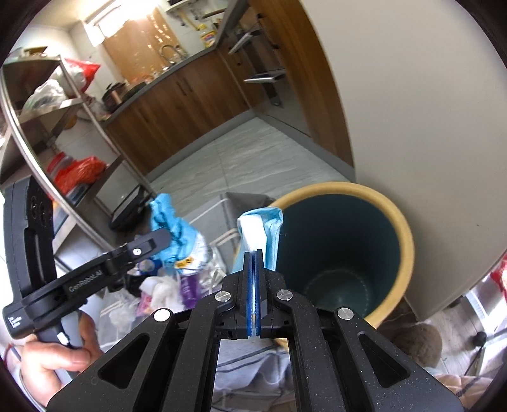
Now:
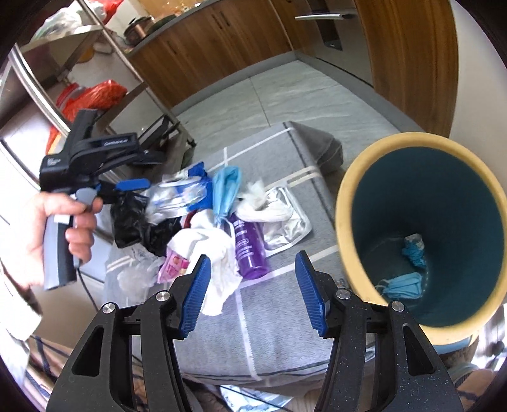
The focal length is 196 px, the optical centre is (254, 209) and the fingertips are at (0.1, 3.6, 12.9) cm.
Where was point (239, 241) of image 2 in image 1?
[183, 284]
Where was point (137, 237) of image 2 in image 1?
[122, 284]
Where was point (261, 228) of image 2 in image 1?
[198, 275]
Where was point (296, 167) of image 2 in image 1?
[224, 231]
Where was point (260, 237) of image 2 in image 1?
[197, 281]
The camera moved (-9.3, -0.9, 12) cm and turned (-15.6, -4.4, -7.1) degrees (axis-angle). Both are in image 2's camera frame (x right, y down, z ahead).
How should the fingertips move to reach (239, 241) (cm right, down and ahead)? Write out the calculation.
Same point in image 1: (183, 284)
Lens distortion: too large to triangulate
Estimated depth ~ 22.4 cm
Right of the camera = (x - centre x) * depth / focal length = (239 - 254) * 22.4 / 196 = -1.7 cm
Down from the camera = (y - centre y) * depth / focal length = (241 - 209) * 22.4 / 196 = 3.7 cm
Offset = (right, down, depth) - fingertips = (-1.7, 3.7, 22.4) - (0.1, 3.6, 12.9) = (-1.8, 0.1, 9.5) cm
Between the fingers? no
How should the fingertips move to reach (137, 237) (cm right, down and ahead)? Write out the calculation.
Same point in image 1: (122, 284)
Lens distortion: too large to triangulate
Estimated depth ~ 25.5 cm
Right of the camera ~ -17.6 cm
Down from the camera ~ 4.3 cm
Offset = (right, down, depth) - fingertips = (-17.6, 4.3, 25.5) - (0.1, 3.6, 12.9) = (-17.7, 0.7, 12.6) cm
Between the fingers? no
